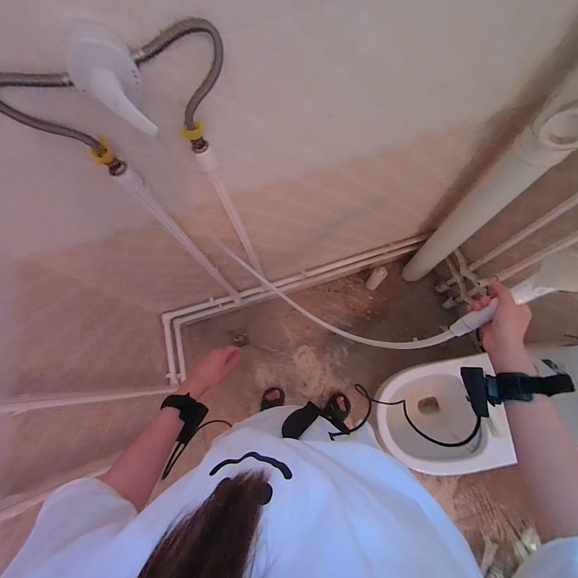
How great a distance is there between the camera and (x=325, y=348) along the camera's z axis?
1389mm

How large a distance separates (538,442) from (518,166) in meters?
0.759

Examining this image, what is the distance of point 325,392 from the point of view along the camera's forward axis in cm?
134.2

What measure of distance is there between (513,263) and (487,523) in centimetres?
116.6

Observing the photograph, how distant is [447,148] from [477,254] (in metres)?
0.637

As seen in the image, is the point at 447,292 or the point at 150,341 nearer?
the point at 150,341

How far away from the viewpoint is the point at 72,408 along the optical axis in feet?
2.039

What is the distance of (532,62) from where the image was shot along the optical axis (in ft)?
1.772

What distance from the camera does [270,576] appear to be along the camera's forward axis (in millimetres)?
158

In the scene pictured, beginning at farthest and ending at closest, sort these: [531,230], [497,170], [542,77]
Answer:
[531,230]
[497,170]
[542,77]

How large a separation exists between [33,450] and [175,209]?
1.954 feet

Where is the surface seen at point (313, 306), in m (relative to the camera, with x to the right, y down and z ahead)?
(0.143, 0.105, 1.477)

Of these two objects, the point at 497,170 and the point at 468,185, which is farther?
the point at 468,185

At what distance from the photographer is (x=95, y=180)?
1.770 ft

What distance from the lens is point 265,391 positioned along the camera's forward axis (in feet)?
4.427

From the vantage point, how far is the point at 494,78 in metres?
0.570

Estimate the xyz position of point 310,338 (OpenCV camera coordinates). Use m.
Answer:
(0.119, 0.276, 1.409)

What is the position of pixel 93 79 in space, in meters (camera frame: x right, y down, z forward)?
(-0.231, -0.248, 0.298)

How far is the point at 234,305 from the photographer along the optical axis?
4.171 ft

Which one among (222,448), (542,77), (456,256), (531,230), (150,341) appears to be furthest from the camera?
(456,256)

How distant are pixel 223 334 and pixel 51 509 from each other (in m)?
1.173

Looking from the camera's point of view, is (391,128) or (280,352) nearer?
(391,128)

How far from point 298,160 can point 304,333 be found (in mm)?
979
